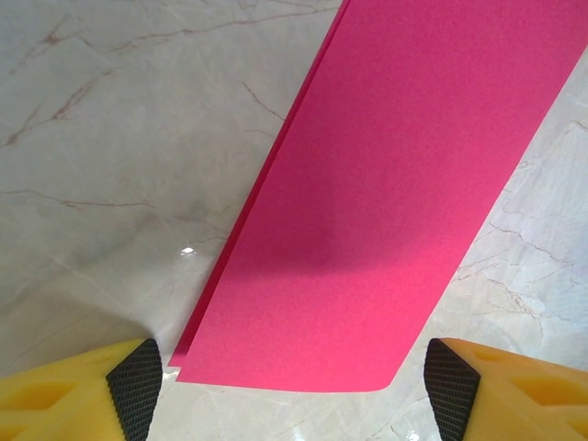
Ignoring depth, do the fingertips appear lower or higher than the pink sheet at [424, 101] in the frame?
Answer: lower
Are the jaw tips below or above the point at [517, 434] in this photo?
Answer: above
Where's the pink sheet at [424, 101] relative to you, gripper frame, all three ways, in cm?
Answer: 3.8 to the right, 5.8 up, 3.9 forward
